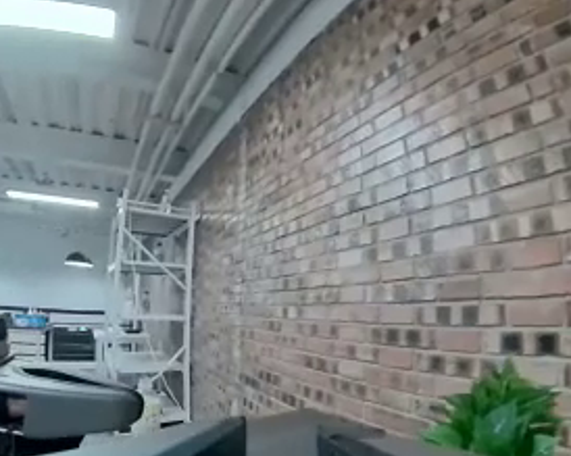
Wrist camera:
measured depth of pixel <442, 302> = 0.70 meters
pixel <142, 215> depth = 2.42 meters
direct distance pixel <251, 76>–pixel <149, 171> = 1.76 meters
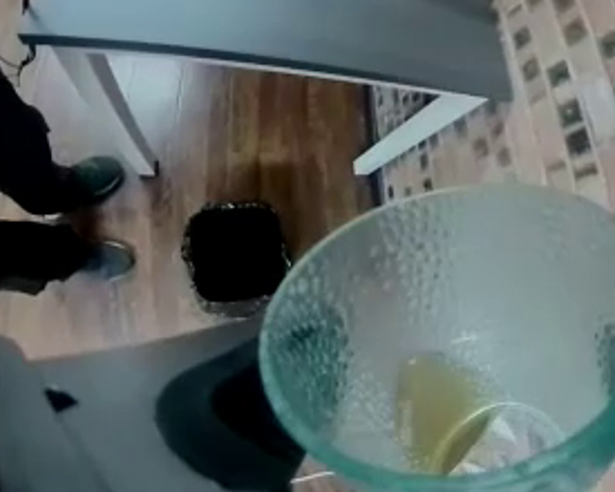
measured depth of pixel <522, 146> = 0.53 meters
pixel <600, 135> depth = 0.36 meters
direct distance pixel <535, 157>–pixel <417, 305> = 0.57 meters
